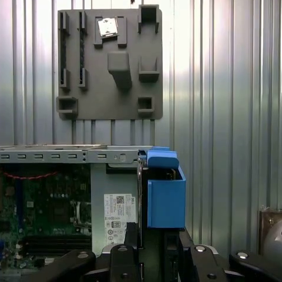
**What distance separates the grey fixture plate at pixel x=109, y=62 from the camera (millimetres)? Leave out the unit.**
324

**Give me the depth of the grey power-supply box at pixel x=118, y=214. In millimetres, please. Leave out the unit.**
313

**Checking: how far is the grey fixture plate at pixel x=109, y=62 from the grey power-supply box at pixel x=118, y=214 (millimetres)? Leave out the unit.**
211

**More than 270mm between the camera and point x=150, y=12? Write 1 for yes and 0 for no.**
1

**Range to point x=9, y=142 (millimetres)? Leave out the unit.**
472

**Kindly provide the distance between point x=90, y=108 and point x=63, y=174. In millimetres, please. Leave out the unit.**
139

